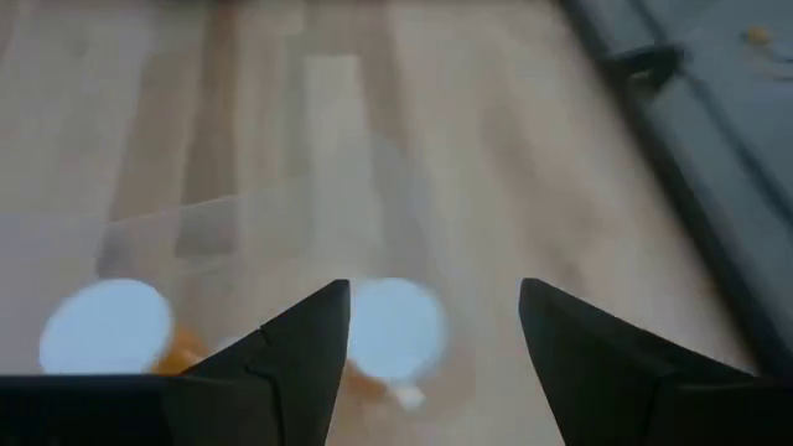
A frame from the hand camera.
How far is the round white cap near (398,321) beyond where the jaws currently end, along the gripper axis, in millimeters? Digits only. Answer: 50
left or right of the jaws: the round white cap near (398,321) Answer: left
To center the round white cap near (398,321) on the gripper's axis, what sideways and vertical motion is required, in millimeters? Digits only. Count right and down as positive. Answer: [-10, 43]
